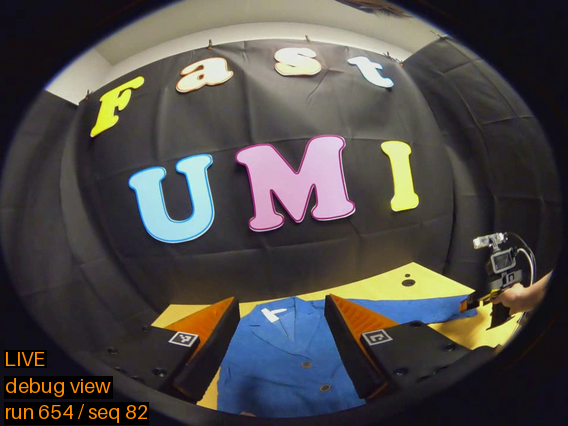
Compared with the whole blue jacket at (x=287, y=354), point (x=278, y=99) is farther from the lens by 23 cm.
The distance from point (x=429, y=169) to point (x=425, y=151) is 9 cm.
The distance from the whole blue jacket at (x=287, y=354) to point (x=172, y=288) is 55 cm.
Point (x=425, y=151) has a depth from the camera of 64 cm.
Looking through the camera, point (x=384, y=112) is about 60 cm away.
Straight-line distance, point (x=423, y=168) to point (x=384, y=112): 32 cm.
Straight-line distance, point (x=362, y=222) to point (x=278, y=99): 58 cm.
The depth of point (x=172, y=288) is 62 cm.
